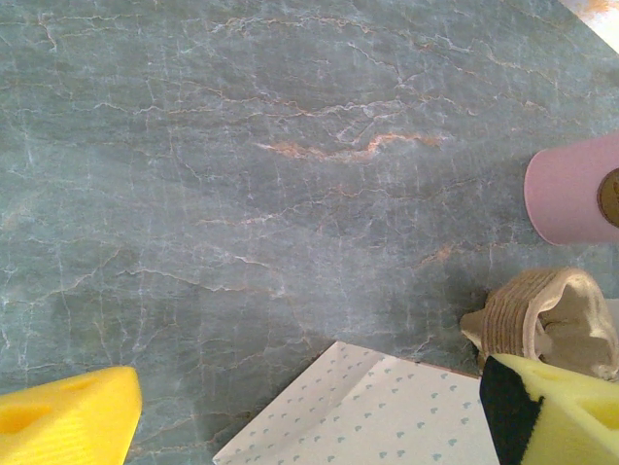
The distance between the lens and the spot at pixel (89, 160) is 8.5 in.
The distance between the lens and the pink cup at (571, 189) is 13.9 in.
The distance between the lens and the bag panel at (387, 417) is 6.8 in.
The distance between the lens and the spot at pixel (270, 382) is 10.0 in.
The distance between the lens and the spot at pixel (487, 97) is 15.0 in.
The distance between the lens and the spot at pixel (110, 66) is 8.8 in.
